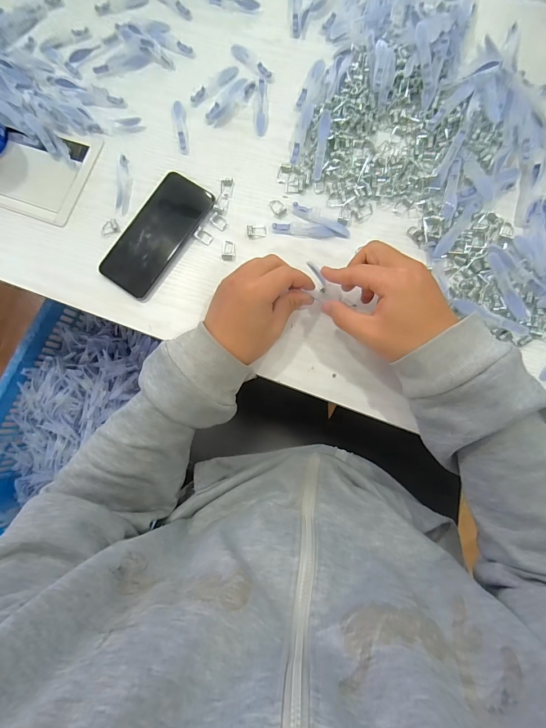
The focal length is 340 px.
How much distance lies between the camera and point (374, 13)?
0.434 metres

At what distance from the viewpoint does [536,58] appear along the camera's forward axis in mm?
407

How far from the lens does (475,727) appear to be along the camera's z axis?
21.1 centimetres

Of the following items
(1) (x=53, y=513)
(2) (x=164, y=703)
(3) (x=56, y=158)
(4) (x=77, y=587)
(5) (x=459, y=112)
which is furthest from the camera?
(3) (x=56, y=158)

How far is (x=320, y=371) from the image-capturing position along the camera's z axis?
0.388m

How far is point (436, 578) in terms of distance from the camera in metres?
0.334

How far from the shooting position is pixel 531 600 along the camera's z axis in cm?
28.0

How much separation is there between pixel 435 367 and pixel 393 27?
17.90 inches

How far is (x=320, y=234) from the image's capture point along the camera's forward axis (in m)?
0.409

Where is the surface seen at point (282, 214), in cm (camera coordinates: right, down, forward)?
(1.2, -18.7, 41.9)

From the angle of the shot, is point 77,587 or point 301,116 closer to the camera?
point 77,587

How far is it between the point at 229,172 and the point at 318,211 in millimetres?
131

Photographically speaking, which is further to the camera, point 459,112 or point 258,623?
point 459,112

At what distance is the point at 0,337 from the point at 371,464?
1355 mm

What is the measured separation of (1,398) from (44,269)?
49.8cm

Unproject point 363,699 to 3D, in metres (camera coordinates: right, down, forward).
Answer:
(0.061, 0.225, 0.225)

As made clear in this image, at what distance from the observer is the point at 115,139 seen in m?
0.454

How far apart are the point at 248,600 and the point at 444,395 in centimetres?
24.5

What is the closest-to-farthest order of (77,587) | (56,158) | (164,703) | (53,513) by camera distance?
(164,703)
(77,587)
(53,513)
(56,158)

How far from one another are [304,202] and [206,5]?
1.104ft

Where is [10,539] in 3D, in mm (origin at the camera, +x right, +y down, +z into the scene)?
(-219, 147, 280)

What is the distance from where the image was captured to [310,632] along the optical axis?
0.940 ft

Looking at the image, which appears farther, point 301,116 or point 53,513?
point 301,116
